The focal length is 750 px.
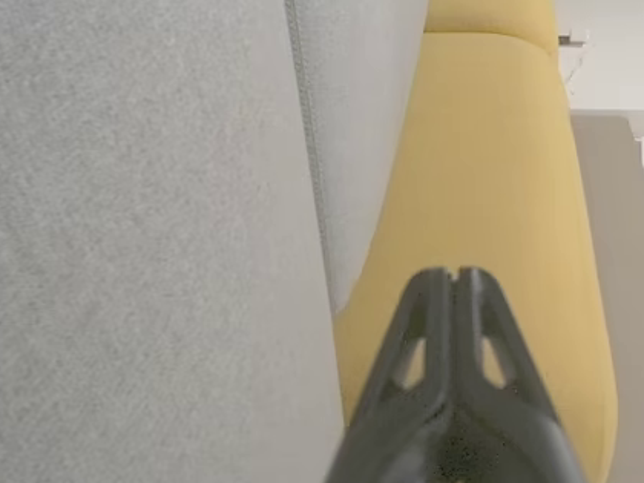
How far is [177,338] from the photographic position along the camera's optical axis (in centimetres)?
30.8

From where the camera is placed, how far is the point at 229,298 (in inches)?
13.98

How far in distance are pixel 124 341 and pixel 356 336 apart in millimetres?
688

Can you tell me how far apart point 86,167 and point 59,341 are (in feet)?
0.175

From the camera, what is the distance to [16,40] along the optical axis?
0.701 feet

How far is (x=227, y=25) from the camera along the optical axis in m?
0.351

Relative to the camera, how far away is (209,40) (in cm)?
33.3

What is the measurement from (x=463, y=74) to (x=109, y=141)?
1.380m

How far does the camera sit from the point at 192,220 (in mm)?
315

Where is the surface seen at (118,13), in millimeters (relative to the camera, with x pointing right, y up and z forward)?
(-66, 76, 260)

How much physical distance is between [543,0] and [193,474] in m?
1.902

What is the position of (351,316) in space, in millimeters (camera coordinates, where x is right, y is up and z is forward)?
(41, -98, 989)

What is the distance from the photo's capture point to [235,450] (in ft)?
1.212

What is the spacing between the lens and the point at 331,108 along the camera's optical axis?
0.756 meters

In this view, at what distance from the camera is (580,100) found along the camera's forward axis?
207.6 centimetres

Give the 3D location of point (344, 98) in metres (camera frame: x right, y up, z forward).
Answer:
(0.025, 0.148, 0.782)
